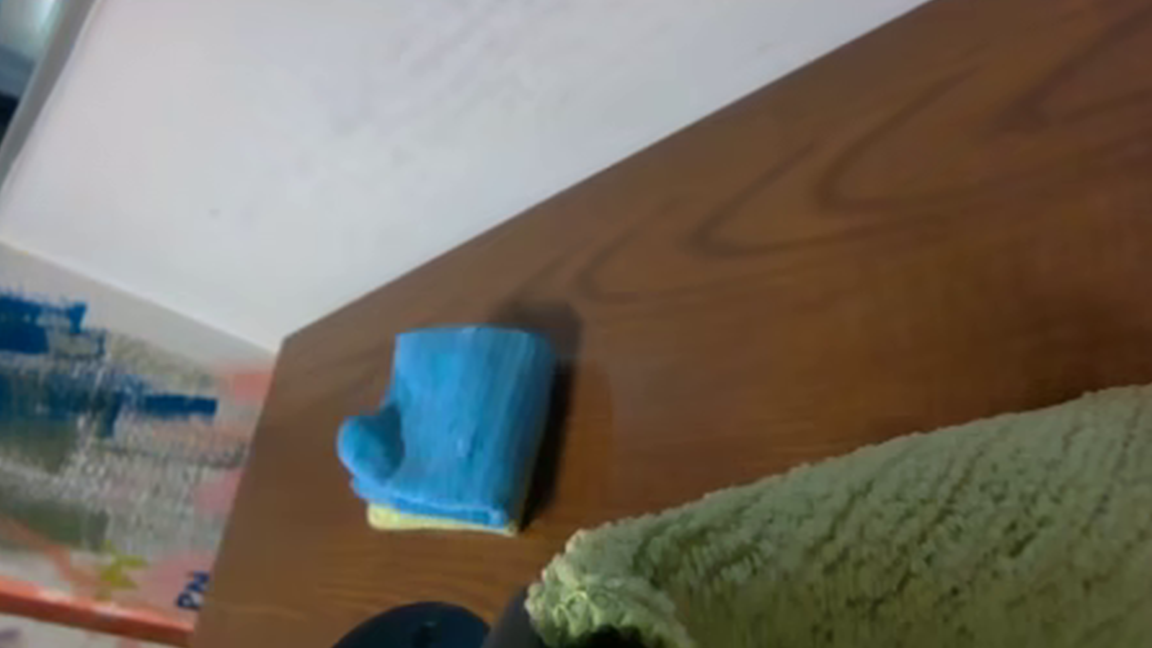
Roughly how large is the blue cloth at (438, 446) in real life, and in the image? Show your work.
Real size ≈ 13.2 cm
Edges: (426, 514), (460, 328)
Size in pixels = √((460 - 426)² + (514 - 328)²) = 189 px
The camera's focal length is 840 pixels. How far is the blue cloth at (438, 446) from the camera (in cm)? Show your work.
Distance from the camera = focal length · real size / size in pixels = 840 · 13.2 / 189 = 58.7 cm
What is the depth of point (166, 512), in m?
1.201
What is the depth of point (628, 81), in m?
0.616
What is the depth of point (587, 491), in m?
0.540
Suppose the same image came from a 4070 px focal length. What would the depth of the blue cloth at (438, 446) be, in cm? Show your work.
Distance from the camera = focal length · real size / size in pixels = 4070 · 13.2 / 189 = 284.3 cm
